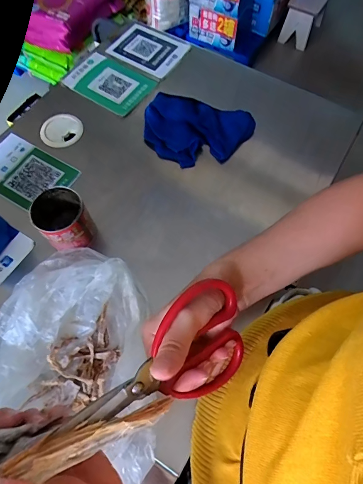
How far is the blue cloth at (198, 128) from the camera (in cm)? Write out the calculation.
Endpoints: (145, 110), (252, 136)
Actual size ≈ 17.7 cm
Size in the image = √((252 − 145)² + (136 − 110)²) = 110 px
Focal length ≈ 320 px
Distance from the camera = focal length × actual size / size in the image = 320 × 17.7 / 110 = 51.5 cm
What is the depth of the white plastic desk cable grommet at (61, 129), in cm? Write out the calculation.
Endpoints: (39, 131), (83, 131)
Actual size ≈ 7.4 cm
Size in the image = 83 − 39 = 44 px
Distance from the camera = focal length × actual size / size in the image = 320 × 7.4 / 44 = 53.8 cm
